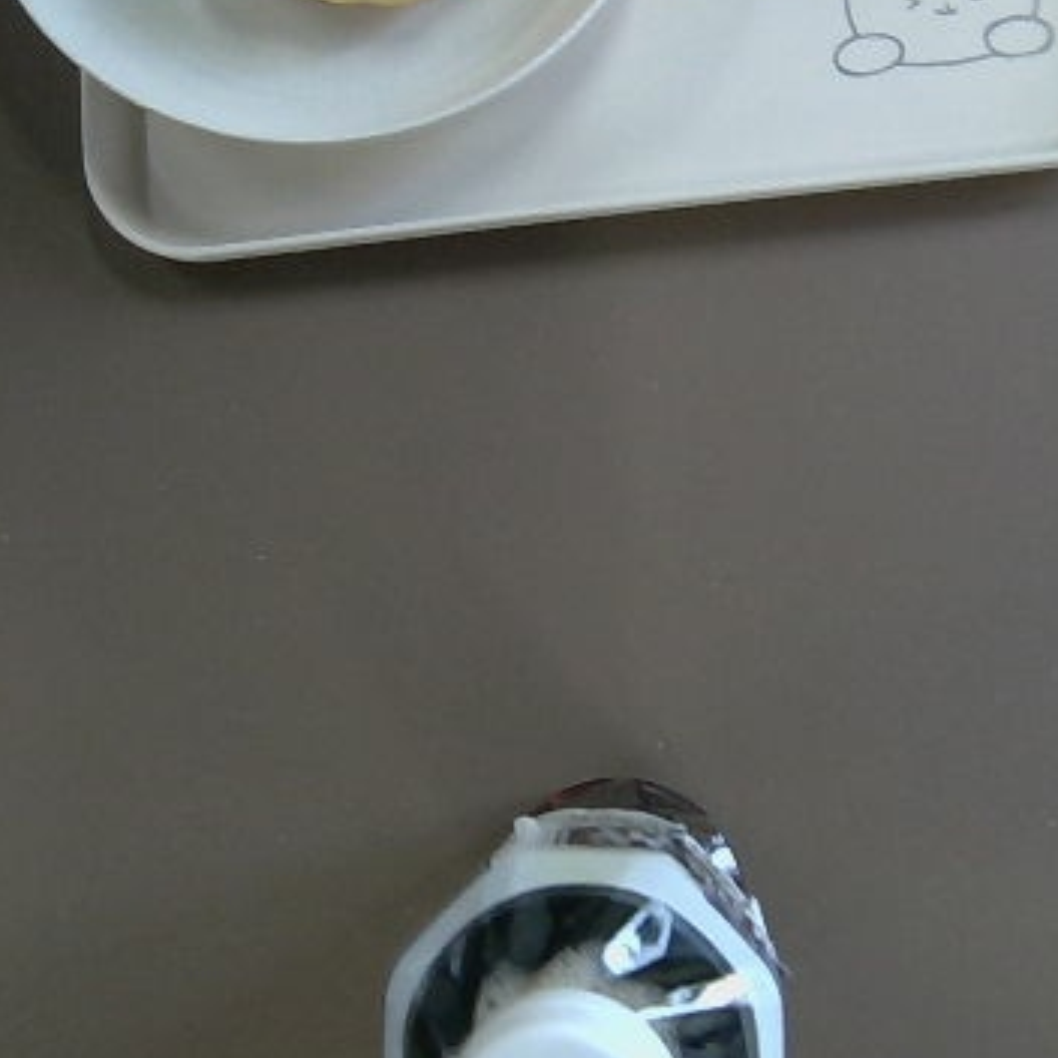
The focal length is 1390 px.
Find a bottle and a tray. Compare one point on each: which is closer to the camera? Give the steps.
Bottle: at (584, 1011), depth ≈ 17.7 cm
Tray: at (776, 55), depth ≈ 39.7 cm
Depths: 17.7 < 39.7
Answer: bottle
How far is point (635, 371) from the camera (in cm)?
39.3
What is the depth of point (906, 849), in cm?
36.9
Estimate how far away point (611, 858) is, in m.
0.22
